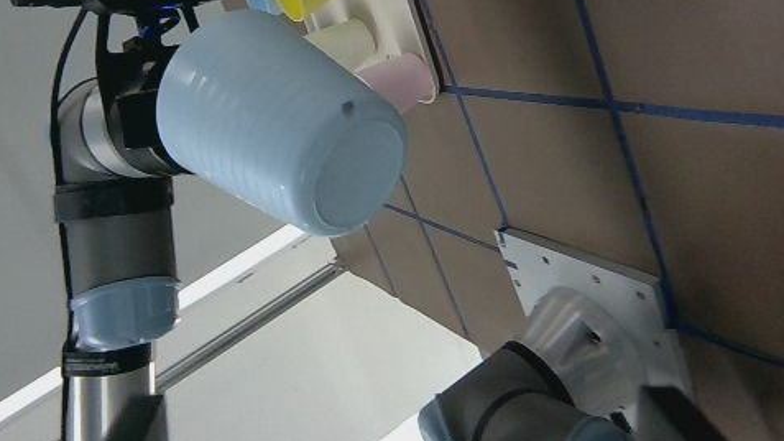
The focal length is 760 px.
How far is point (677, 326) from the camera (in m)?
0.755
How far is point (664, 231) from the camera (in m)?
0.703
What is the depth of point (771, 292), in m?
0.626
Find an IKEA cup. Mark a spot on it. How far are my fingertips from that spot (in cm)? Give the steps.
Where the fingertips would meet: at (396, 407), depth ≈ 16.0 cm
IKEA cup: at (262, 116), depth ≈ 33.8 cm
Ahead = object depth - fingertip depth = 33.8 - 16.0 = 17.8 cm
Right of the fingertips ≈ -4.6 cm
Down from the fingertips ≈ -6.5 cm
Straight-line distance = √(ahead² + right² + down²) = √(17.8² + (-4.6)² + (-6.5)²) = 19.5 cm
